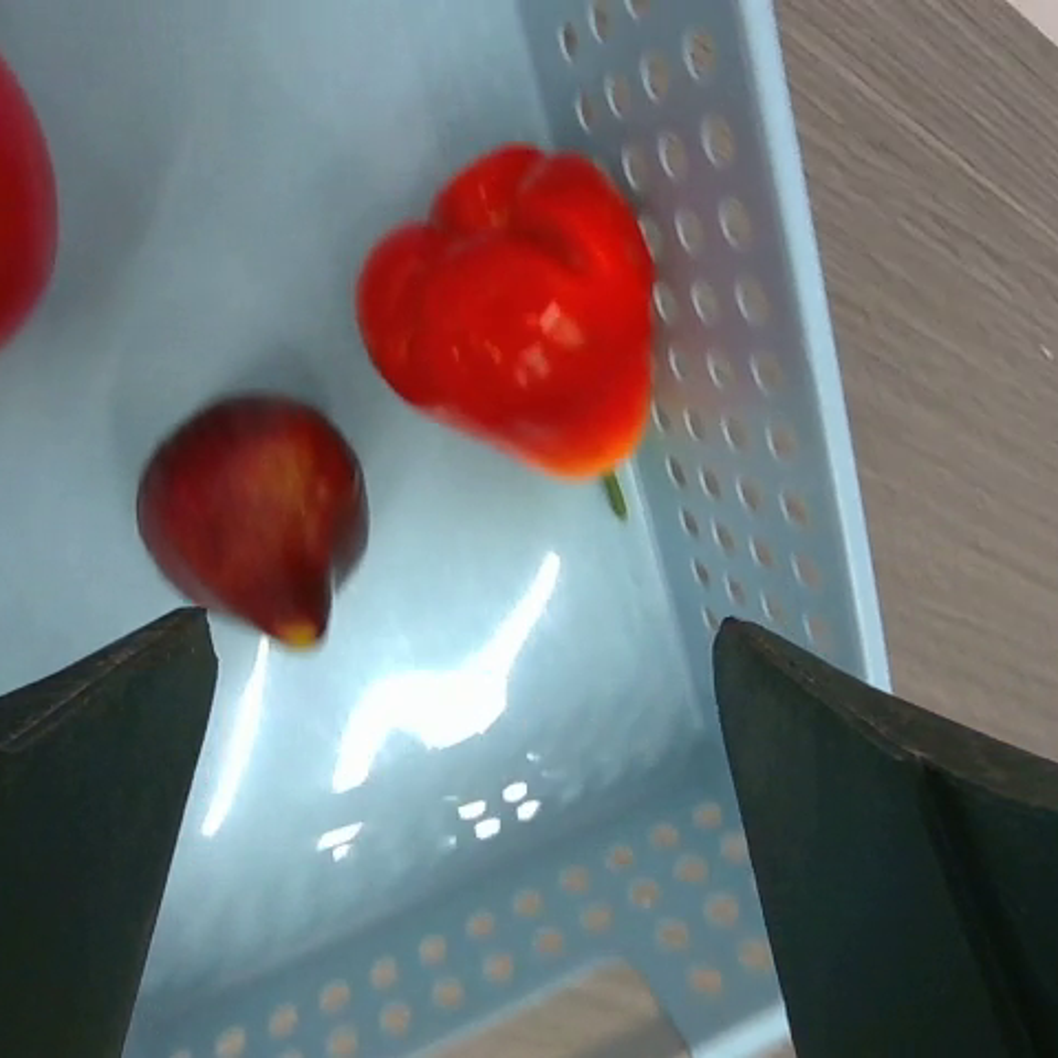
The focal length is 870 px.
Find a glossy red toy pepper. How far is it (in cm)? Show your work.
Position in the image: (505, 307)
Endpoints: (465, 429), (592, 163)
Span in the image = sqrt((592 - 465)^2 + (429 - 163)^2) = 295 px
Physical span ≈ 6.3 cm
Distance from the camera = focal length * physical span / span in the image = 870 * 6.3 / 295 = 18.6 cm
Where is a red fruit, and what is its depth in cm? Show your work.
Position in the image: (250, 505)
Endpoints: (154, 457), (360, 557)
Span in the image = sqrt((360 - 154)^2 + (557 - 457)^2) = 229 px
Physical span ≈ 5.0 cm
Distance from the camera = focal length * physical span / span in the image = 870 * 5.0 / 229 = 19.0 cm
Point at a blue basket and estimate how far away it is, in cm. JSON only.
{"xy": [466, 805], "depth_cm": 25.4}
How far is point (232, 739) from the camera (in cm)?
23.1
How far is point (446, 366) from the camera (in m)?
0.18
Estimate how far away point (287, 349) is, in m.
0.21
